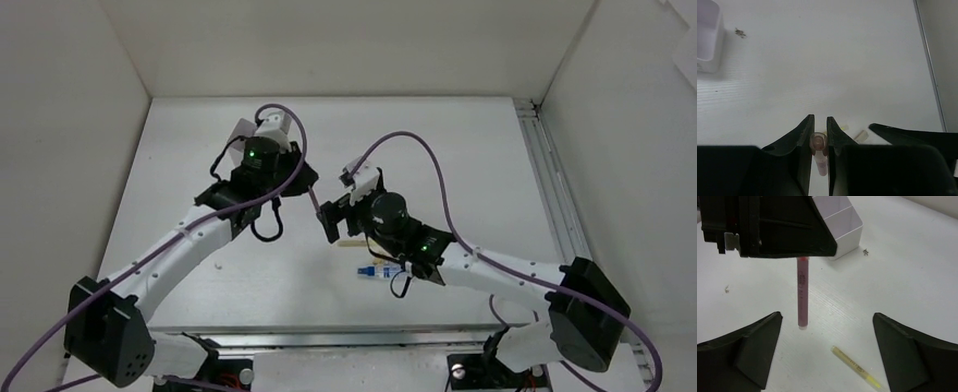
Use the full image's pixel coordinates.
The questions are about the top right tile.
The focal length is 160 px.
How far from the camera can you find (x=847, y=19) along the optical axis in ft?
1.439

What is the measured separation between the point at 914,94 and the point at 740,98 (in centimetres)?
52.3

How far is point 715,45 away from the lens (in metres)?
0.232

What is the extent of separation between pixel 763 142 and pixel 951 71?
73.7cm

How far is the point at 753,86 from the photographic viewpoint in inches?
12.17

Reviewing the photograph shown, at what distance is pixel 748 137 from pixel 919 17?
75.8cm

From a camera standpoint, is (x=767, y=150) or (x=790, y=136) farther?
(x=790, y=136)

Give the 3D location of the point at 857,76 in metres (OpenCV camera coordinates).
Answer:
(0.084, -0.064, 0.432)

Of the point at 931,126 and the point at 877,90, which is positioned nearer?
the point at 877,90

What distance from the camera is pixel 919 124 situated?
0.533m

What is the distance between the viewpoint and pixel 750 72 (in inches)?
12.23

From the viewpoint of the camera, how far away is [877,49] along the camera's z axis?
1.578 feet

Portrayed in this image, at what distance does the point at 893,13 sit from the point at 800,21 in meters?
0.351

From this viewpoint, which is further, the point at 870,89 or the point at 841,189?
the point at 870,89

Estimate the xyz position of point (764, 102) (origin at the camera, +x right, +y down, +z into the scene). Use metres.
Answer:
(-0.122, 0.004, 0.316)

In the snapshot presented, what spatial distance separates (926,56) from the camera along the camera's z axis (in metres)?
0.628

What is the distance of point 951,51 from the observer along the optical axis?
621 millimetres
